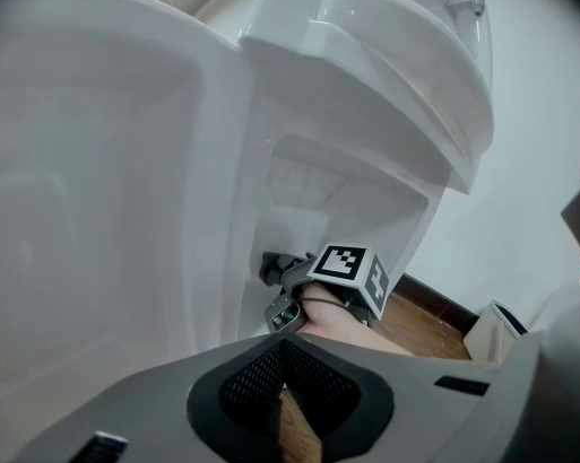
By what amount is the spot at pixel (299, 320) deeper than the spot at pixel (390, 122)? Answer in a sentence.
Compared with the spot at pixel (390, 122), the spot at pixel (299, 320) is farther from the lens by 8.6 centimetres.

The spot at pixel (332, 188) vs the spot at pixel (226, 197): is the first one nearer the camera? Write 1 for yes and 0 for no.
0

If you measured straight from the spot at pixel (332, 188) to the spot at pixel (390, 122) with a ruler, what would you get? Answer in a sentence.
The distance separating the spot at pixel (332, 188) and the spot at pixel (390, 122) is roughly 22.3 centimetres.

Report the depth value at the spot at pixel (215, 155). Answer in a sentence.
Relative to the camera, the spot at pixel (215, 155) sits at a depth of 7.8 centimetres.

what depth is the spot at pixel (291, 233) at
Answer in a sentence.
The camera is separated from the spot at pixel (291, 233) by 34.3 centimetres.

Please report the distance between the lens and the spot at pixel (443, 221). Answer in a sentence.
Seen from the camera, the spot at pixel (443, 221) lies at a depth of 51.7 centimetres.

